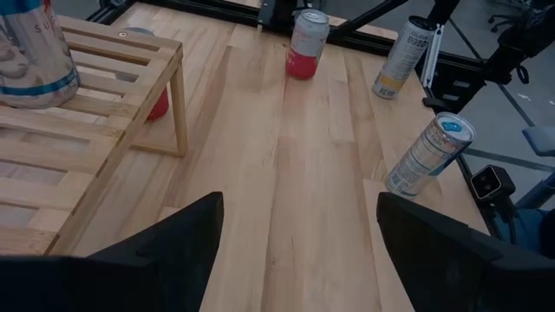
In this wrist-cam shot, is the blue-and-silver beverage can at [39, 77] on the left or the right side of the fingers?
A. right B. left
B. left
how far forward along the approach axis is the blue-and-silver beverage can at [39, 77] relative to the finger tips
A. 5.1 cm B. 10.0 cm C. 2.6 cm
B. 10.0 cm
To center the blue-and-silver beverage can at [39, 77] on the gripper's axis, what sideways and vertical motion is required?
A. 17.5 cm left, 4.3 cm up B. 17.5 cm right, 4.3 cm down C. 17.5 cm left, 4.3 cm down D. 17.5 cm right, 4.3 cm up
A. 17.5 cm left, 4.3 cm up
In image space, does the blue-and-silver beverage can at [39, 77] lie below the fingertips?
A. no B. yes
A. no
